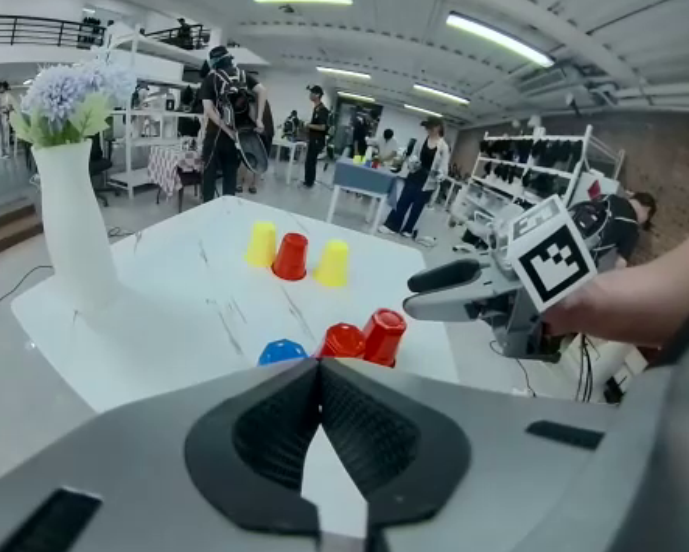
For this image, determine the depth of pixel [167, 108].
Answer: Approx. 6.6 feet.
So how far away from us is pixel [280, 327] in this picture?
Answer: Approx. 1.2 feet.
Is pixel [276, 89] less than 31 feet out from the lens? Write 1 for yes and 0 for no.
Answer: 1
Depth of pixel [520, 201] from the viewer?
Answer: Approx. 9.1 feet.
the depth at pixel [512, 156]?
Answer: Approx. 10.0 feet.
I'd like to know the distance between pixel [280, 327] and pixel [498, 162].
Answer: Approx. 15.0 feet.
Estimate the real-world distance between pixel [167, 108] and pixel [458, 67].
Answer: Approx. 15.4 feet.
